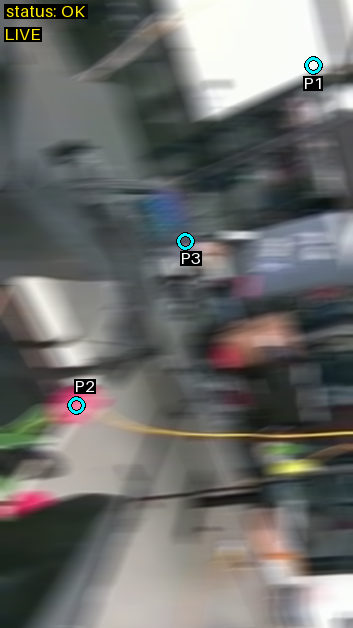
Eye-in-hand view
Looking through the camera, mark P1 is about 2.88 m away.
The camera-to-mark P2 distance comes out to 0.43 m.
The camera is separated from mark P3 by 1.41 m.
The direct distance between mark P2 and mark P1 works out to 3.12 m.
